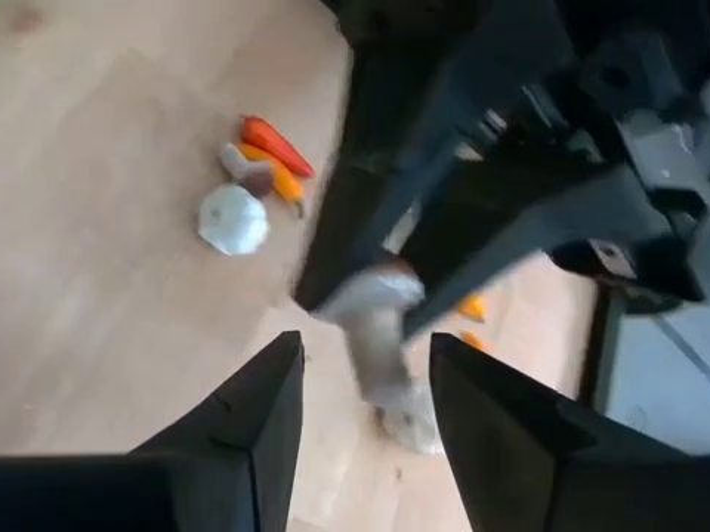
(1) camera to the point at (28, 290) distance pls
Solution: Roughly 8.1in.
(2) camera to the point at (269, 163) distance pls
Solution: Roughly 10.6in.
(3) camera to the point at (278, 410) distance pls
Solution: Roughly 3.2in.
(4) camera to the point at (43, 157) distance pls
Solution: Roughly 8.5in.
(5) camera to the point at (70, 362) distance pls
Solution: Roughly 8.3in.
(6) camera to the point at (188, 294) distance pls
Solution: Roughly 9.8in.
